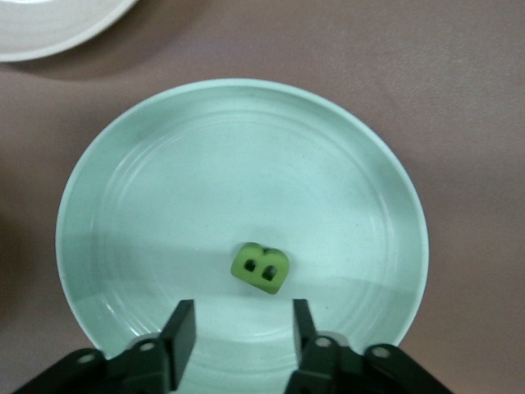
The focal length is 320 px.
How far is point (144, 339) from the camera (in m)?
0.116
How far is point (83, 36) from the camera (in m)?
0.141
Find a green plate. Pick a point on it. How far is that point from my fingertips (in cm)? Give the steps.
Where the fingertips would meet: at (243, 314), depth ≈ 16.4 cm
Green plate: at (164, 164), depth ≈ 17.6 cm
Ahead = object depth − fingertip depth = 17.6 − 16.4 = 1.2 cm
Right of the fingertips ≈ -4.5 cm
Down from the fingertips ≈ -7.9 cm
Distance = √(ahead² + right² + down²) = √(1.2² + (-4.5)² + (-7.9)²) = 9.2 cm
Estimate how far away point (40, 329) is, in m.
0.219
